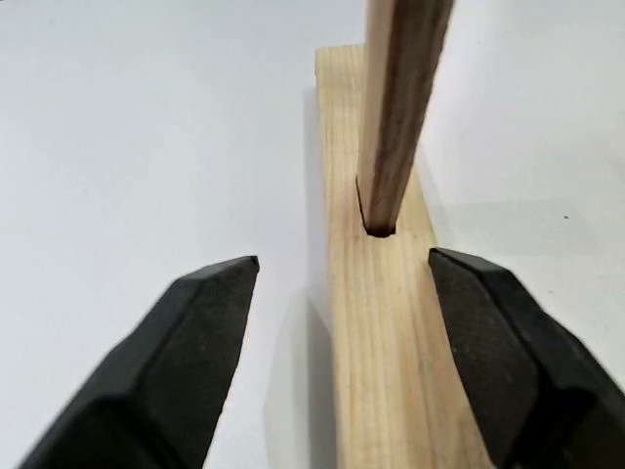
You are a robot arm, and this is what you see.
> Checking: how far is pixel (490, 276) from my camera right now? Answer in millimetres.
70mm
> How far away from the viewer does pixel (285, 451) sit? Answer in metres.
0.110m
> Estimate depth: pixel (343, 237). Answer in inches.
4.4in
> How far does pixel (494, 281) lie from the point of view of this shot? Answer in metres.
0.068m
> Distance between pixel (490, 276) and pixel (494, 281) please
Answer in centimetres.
0.2cm
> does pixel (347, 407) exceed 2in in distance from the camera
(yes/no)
Yes
